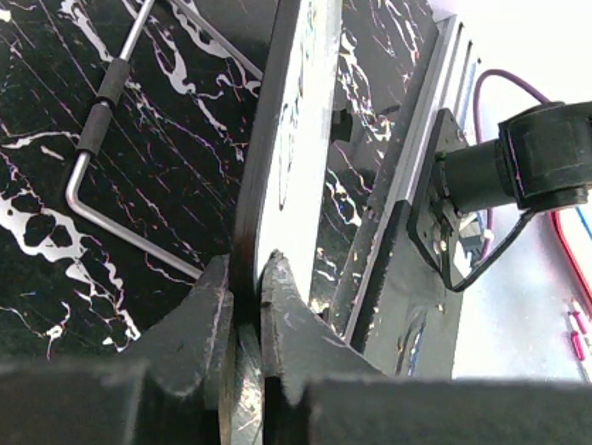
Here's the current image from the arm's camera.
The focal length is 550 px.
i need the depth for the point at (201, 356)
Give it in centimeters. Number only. 8.4
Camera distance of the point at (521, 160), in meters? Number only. 0.476
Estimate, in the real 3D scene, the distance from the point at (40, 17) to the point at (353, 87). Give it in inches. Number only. 11.2
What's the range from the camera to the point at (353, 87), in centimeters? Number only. 47.4
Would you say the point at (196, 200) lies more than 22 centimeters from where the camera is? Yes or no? Yes
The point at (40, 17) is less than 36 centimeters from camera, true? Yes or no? Yes
